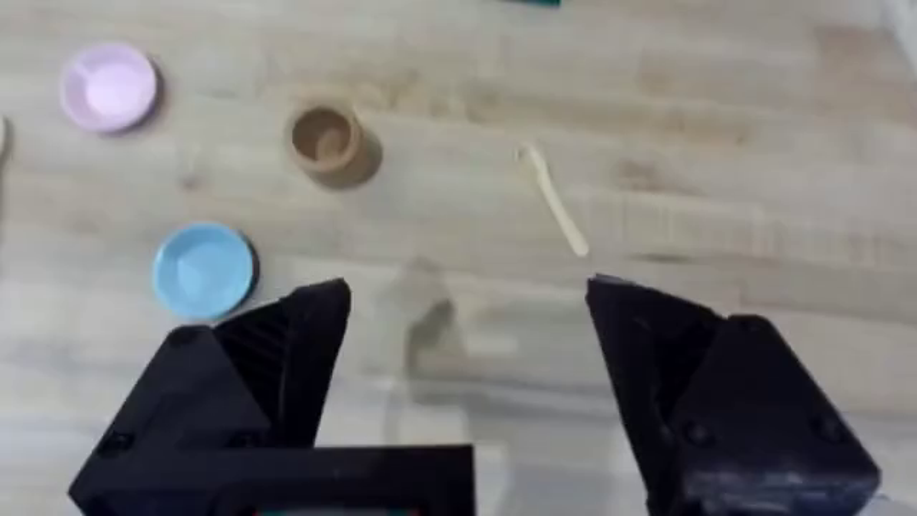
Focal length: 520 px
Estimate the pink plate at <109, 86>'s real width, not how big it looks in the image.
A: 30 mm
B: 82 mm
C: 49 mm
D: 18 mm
B
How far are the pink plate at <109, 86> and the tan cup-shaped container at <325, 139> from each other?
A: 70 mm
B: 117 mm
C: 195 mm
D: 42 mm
C
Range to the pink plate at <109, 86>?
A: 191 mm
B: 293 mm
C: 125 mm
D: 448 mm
D
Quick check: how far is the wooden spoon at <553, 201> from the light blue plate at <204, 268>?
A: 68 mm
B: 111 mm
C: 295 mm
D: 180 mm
C
